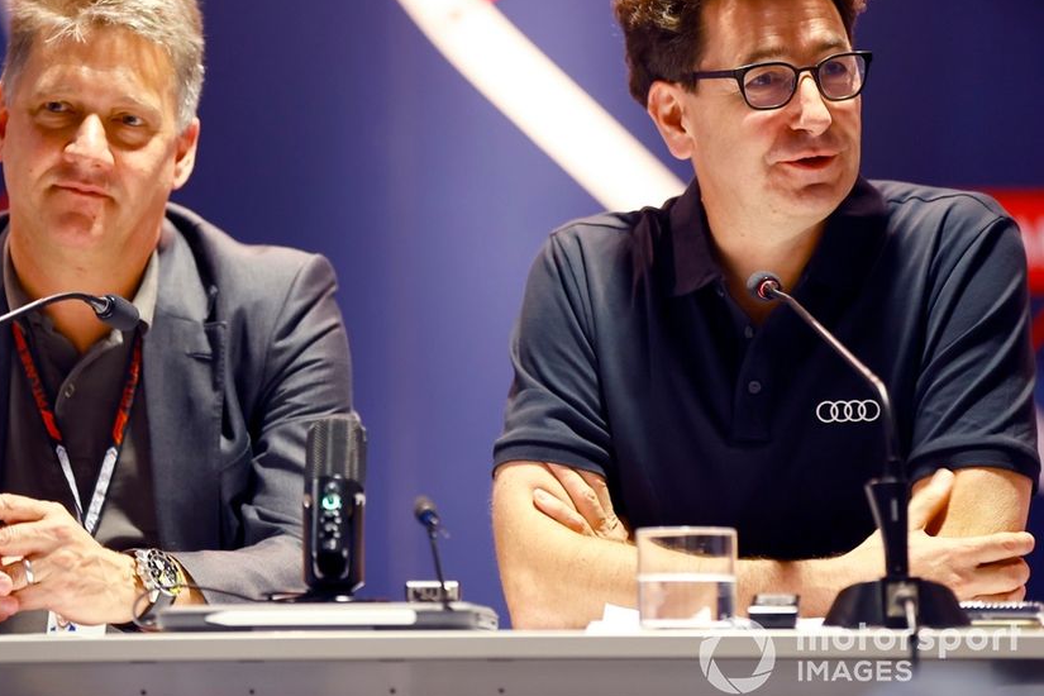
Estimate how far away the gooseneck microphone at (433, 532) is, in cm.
478.6
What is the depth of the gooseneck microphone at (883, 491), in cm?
465.9
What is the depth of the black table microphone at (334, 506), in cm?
482.0
